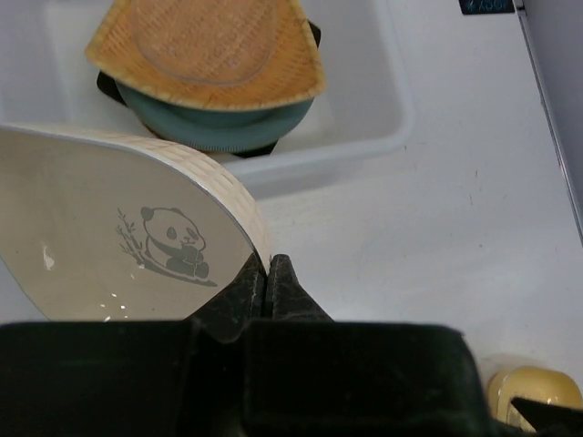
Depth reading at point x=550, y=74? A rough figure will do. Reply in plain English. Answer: In camera coordinates, point x=550, y=74 has a depth of 61 cm.
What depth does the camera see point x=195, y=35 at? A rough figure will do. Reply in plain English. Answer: Point x=195, y=35 is at a depth of 37 cm.
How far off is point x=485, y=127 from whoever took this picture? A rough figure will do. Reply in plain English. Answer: From where the picture was taken, point x=485, y=127 is about 55 cm away.
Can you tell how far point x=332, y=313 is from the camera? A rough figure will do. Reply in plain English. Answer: The range from the camera to point x=332, y=313 is 46 cm.
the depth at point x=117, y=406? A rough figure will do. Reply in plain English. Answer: The camera is separated from point x=117, y=406 by 3 cm.
